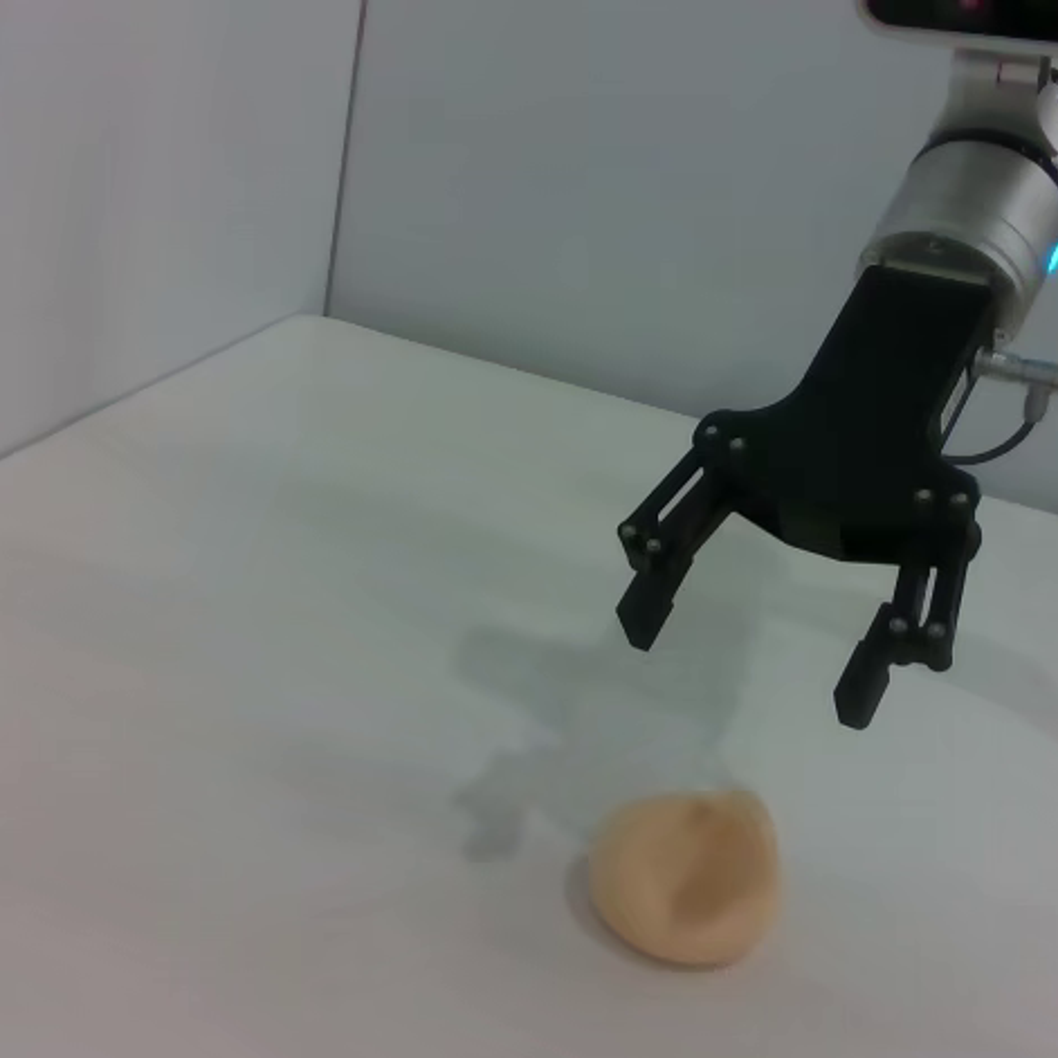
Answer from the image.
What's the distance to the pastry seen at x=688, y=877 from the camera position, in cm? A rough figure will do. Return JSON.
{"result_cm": 43}
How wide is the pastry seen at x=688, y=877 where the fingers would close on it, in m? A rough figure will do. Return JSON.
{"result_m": 0.06}
